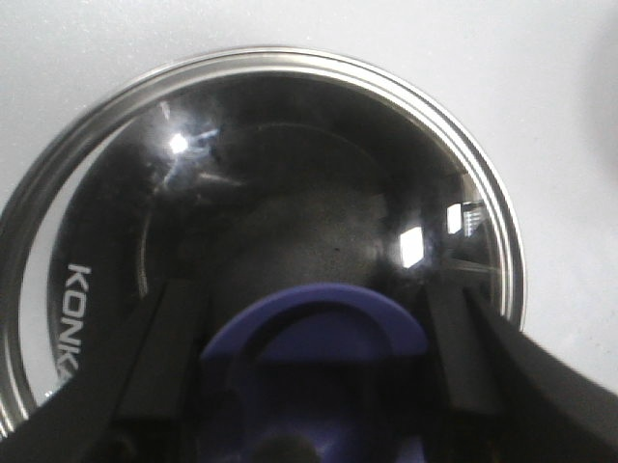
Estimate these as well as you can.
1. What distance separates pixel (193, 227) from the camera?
roughly 21.4 centimetres
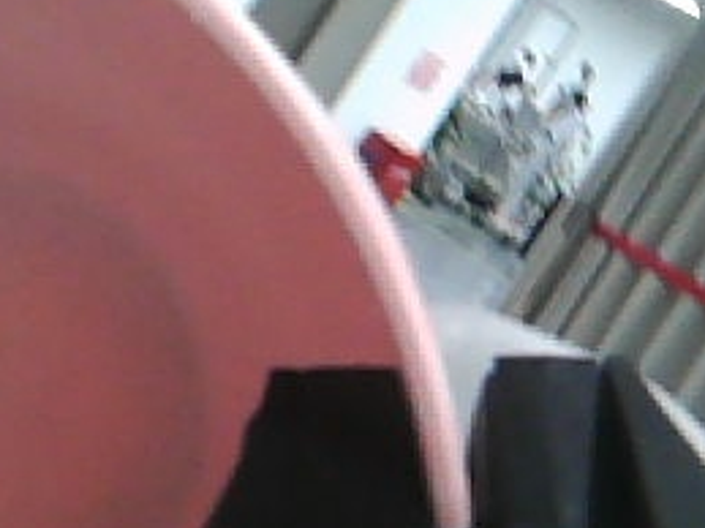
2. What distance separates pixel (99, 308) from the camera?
roughly 16.5 centimetres
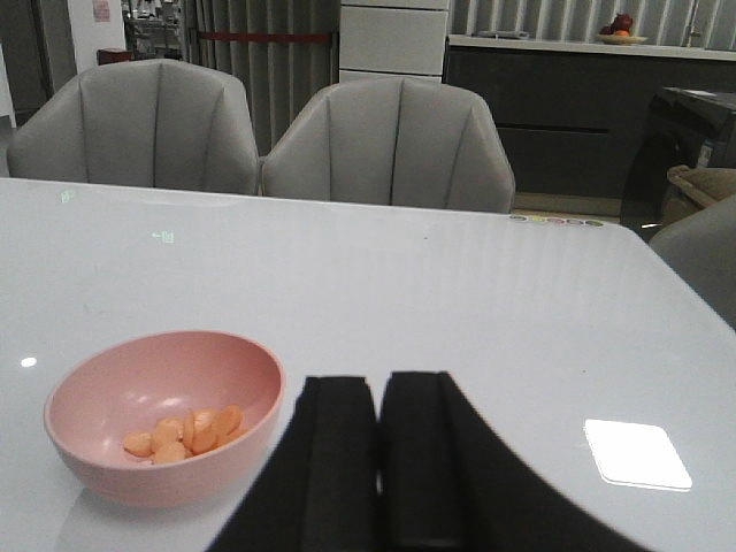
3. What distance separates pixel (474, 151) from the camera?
roughly 107.7 centimetres
